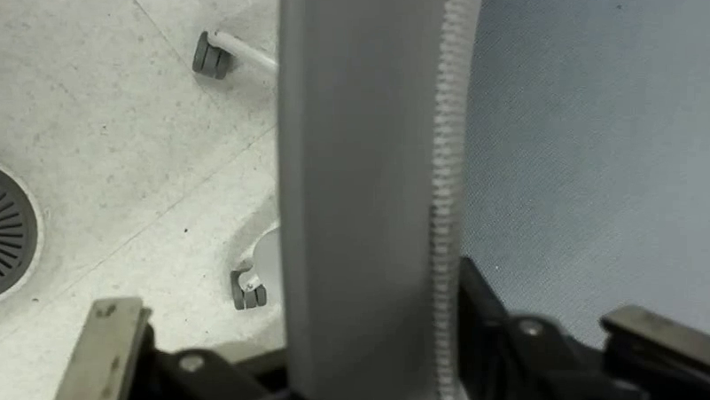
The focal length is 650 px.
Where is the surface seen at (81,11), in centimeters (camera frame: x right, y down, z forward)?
(-42.5, -29.1, 99.4)

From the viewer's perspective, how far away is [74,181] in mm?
1005

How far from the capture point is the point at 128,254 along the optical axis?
103.0cm

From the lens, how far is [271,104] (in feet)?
3.498

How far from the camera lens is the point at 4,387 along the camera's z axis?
99.7cm

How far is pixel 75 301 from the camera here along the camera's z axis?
101.6 cm

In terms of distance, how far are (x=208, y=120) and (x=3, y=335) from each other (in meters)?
0.479

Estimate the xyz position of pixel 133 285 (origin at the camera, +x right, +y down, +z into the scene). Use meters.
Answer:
(-0.363, 0.139, 1.034)

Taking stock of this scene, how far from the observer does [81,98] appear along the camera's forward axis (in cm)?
100.1

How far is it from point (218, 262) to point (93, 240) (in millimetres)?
203

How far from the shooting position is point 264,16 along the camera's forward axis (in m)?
1.055

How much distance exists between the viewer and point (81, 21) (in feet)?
3.264

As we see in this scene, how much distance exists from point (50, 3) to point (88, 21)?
61mm

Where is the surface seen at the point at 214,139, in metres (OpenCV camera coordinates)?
(-0.229, -0.098, 1.050)

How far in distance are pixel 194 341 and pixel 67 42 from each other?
519mm

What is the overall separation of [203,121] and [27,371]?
0.496 meters

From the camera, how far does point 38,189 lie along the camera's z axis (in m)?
0.994

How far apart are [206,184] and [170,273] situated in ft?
0.520
